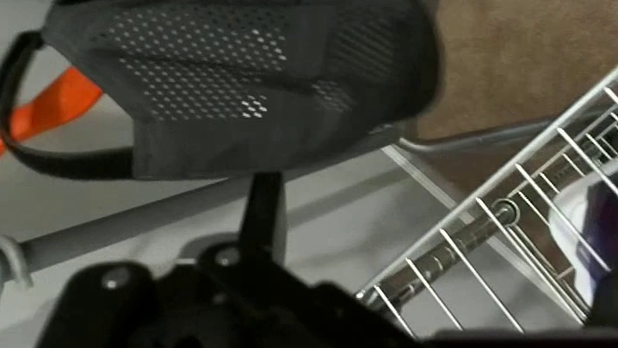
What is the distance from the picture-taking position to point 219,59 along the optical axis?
0.287 m

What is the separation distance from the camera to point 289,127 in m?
0.309

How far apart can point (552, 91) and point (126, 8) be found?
117.3cm

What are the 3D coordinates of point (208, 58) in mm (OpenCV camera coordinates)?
(-45, -52, 285)

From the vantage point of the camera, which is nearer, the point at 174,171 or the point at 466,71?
the point at 174,171

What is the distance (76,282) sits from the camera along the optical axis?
0.110 m

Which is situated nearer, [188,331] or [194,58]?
[188,331]

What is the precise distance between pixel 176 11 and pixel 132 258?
0.564 metres

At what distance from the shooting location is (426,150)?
1.130m

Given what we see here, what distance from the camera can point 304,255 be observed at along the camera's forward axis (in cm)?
94.2

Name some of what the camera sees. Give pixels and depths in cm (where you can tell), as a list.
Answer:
- dark mesh-backed cap (253, 44)
- orange-red hook (64, 99): 32.7 cm

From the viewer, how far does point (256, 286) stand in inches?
4.26

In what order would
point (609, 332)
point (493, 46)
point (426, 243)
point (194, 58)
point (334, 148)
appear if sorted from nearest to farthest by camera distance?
1. point (609, 332)
2. point (194, 58)
3. point (334, 148)
4. point (426, 243)
5. point (493, 46)

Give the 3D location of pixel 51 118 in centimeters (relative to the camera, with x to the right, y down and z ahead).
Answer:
(-13.2, -2.9, 33.1)

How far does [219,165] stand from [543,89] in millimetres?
1136

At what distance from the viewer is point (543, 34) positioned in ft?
4.164

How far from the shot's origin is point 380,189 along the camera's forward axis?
1198mm

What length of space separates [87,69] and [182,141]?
51 mm
